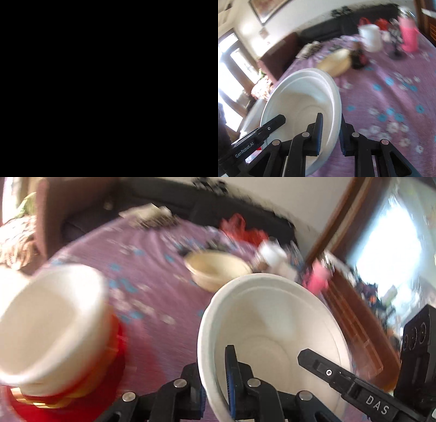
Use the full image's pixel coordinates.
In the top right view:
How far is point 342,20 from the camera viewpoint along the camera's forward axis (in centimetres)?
115.9

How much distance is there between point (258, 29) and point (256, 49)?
0.756 m

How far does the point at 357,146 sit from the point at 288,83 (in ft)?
0.482

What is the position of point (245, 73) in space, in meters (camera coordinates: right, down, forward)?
(-2.609, -0.509, 2.308)

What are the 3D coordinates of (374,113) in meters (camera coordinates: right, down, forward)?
(0.111, 0.059, 0.204)

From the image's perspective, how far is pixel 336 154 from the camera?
6.92 inches

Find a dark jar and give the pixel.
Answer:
(357,60)

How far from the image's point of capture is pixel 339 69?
0.313 meters

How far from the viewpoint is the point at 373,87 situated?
0.252 m

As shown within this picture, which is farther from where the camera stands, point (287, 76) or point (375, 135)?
point (287, 76)

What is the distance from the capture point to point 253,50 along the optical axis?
2377 millimetres

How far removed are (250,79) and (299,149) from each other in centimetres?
347.8

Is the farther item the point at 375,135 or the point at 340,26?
the point at 340,26

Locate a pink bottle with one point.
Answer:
[408, 35]

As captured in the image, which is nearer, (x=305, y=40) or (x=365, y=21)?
(x=365, y=21)

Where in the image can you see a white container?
[371,38]

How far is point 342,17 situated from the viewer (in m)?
1.148

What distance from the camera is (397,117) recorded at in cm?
16.8

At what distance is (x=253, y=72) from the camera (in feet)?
8.383

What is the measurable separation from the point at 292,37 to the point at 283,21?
19.78 inches
